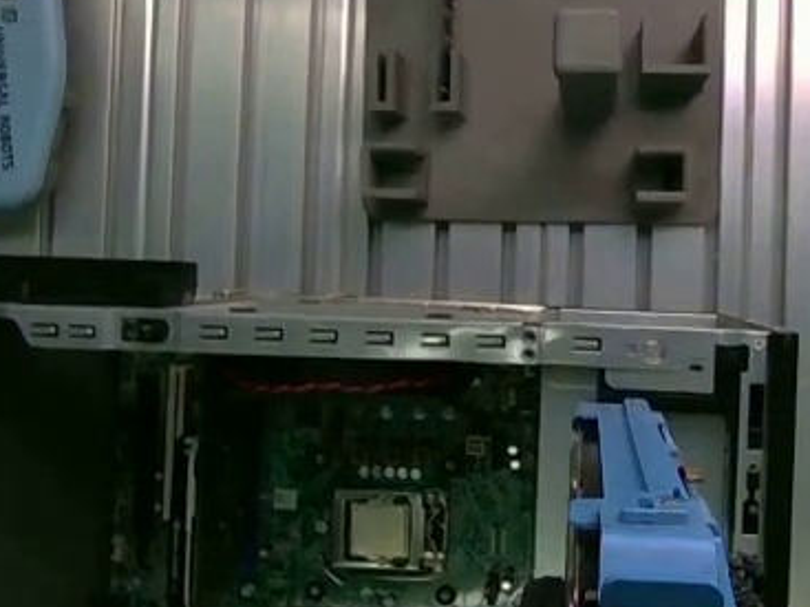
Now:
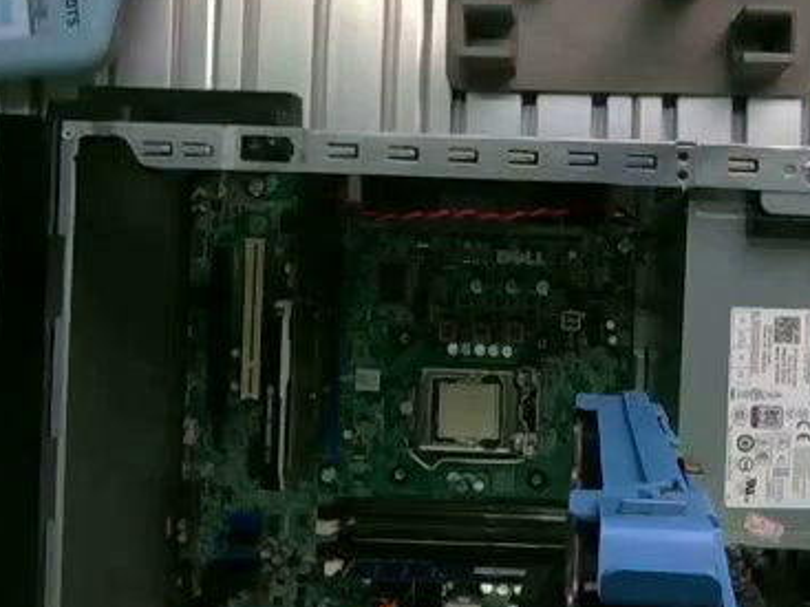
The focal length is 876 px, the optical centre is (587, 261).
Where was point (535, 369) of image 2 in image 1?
[442, 490]
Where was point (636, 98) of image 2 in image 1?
[544, 225]
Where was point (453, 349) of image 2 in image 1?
[364, 472]
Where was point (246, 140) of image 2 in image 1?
[125, 322]
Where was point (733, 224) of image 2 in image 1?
[584, 393]
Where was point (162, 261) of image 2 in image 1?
[85, 394]
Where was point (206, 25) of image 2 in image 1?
[138, 159]
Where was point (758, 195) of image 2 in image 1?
[602, 371]
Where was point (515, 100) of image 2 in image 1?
[428, 228]
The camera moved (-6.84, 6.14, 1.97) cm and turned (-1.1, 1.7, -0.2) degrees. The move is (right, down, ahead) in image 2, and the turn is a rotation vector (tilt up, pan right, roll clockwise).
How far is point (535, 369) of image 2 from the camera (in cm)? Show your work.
Match in image 1: (442, 490)
Lens distortion: small
With the camera's turn undone = (442, 490) rotated by (1.1, -1.7, 0.2) degrees = (415, 473)
Shift in x = 415 - 535 = -120 px
Pixels from centre = 415 - 587 = -172 px
Depth = (focal length · move right - pixels from centre · move ahead) / shift = (876 · (-6.84) - (-172) · 1.97) / (-120) = (-5991.84 - (-338.84)) / (-120) = -5653 / (-120) = 47.1 cm
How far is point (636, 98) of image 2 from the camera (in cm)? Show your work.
Match in image 1: (544, 225)
Lens distortion: small
With the camera's turn undone = (544, 225) rotated by (1.1, -1.7, 0.2) degrees = (518, 208)
Shift in x = 518 - 636 = -118 px
Pixels from centre = 518 - 587 = -69 px
Depth = (focal length · move right - pixels from centre · move ahead) / shift = (876 · (-6.84) - (-69) · 1.97) / (-118) = (-5991.84 - (-135.93)) / (-118) = -5855.91 / (-118) = 49.6 cm
